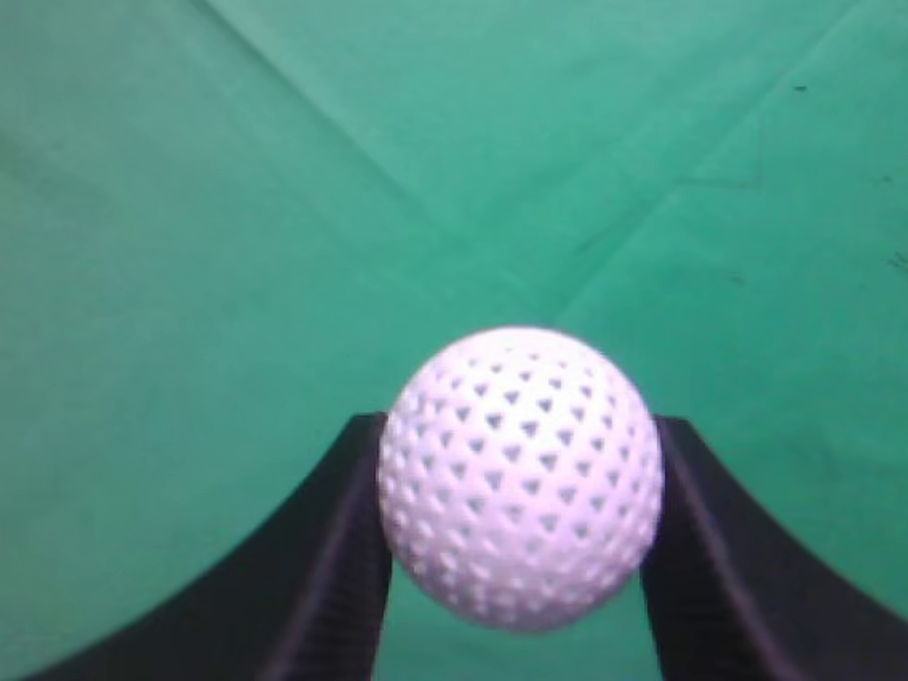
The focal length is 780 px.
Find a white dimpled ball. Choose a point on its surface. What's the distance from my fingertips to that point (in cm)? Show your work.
Where the fingertips would meet: at (525, 477), depth ≈ 12.0 cm
White dimpled ball: at (521, 464), depth ≈ 9.6 cm
Ahead = object depth − fingertip depth = 9.6 − 12.0 = -2.4 cm
Right of the fingertips ≈ -0.1 cm
Down from the fingertips ≈ -0.8 cm
Total distance = √(ahead² + right² + down²) = √((-2.4)² + (-0.1)² + (-0.8)²) = 2.5 cm
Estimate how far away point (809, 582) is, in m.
0.077
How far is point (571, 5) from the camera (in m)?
0.301
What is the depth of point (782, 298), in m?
0.298
